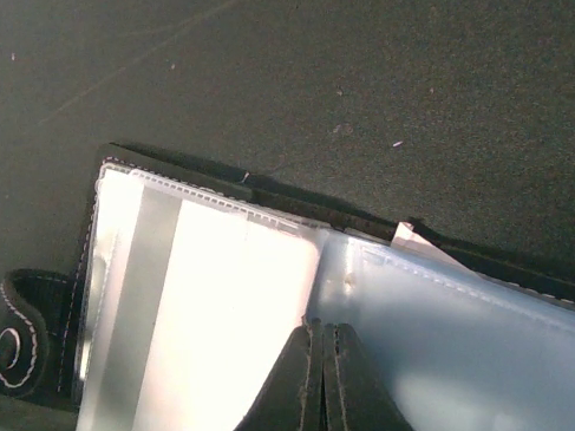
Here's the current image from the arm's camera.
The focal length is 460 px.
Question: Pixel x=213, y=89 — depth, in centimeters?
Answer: 11.9 cm

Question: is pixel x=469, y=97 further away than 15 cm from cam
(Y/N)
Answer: N

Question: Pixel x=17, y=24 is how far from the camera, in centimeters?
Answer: 16.2 cm

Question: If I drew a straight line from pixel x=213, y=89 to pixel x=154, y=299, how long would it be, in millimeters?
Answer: 55 mm

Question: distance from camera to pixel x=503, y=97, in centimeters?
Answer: 8.4 cm

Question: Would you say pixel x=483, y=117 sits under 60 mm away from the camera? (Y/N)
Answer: N

